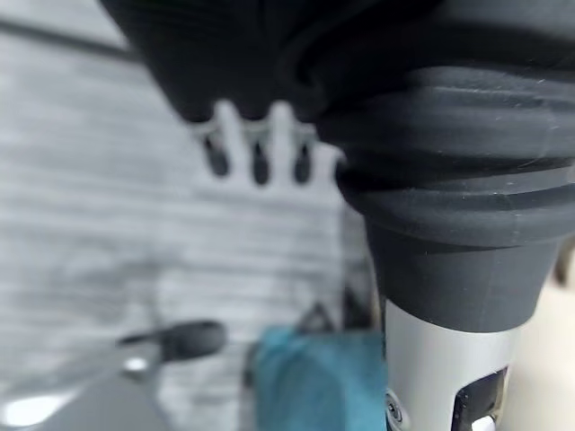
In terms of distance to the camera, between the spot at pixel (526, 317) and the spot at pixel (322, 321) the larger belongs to the spot at pixel (322, 321).
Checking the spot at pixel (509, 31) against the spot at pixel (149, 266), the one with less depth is the spot at pixel (509, 31).
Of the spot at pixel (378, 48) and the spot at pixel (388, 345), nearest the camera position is the spot at pixel (378, 48).
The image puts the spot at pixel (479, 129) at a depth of 8 cm.
